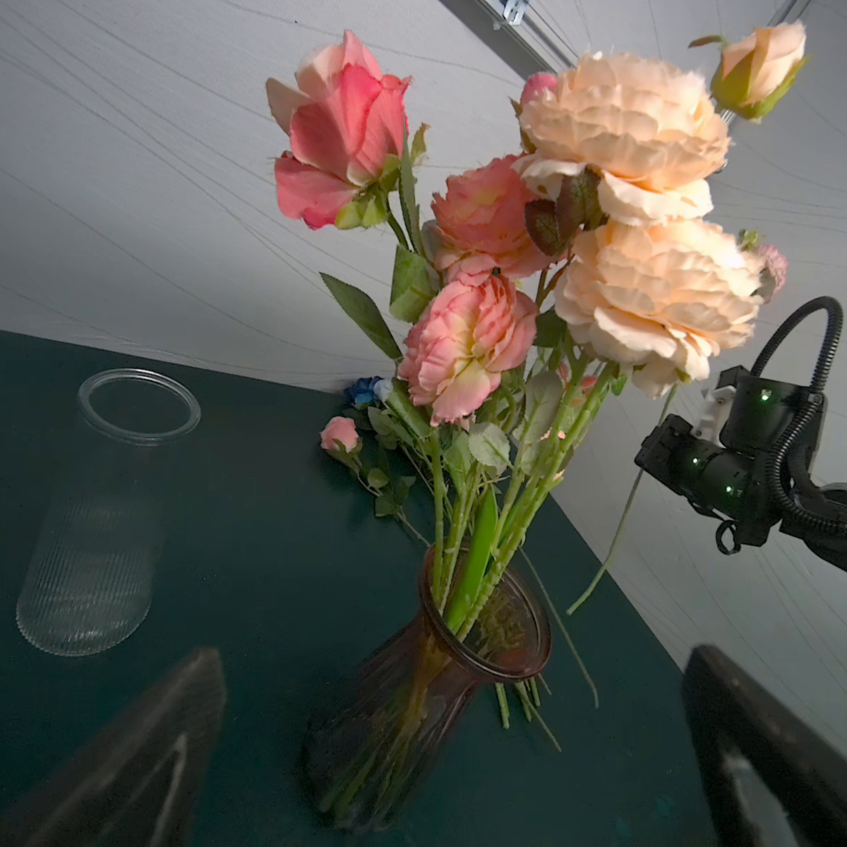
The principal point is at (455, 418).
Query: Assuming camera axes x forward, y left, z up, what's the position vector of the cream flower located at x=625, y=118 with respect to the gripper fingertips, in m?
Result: (0.058, -0.057, 0.137)
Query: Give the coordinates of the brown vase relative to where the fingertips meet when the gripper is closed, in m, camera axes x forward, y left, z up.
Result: (0.227, 0.045, -0.151)
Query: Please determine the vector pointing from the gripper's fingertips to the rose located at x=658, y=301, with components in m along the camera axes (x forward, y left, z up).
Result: (0.071, -0.074, 0.085)
